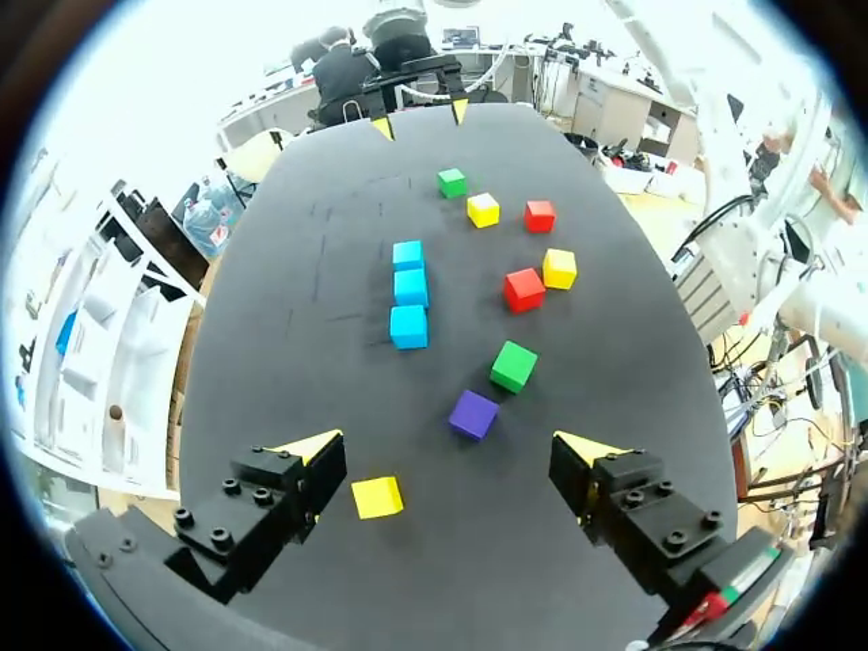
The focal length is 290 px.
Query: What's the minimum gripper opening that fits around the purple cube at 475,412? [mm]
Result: Approximately 30mm.
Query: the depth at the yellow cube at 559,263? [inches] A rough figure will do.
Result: Roughly 11in.
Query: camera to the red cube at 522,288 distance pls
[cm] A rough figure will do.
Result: That's 27cm.
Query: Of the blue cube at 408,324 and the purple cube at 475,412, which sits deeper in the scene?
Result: the blue cube
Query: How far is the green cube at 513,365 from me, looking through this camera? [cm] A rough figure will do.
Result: 23cm from the camera.
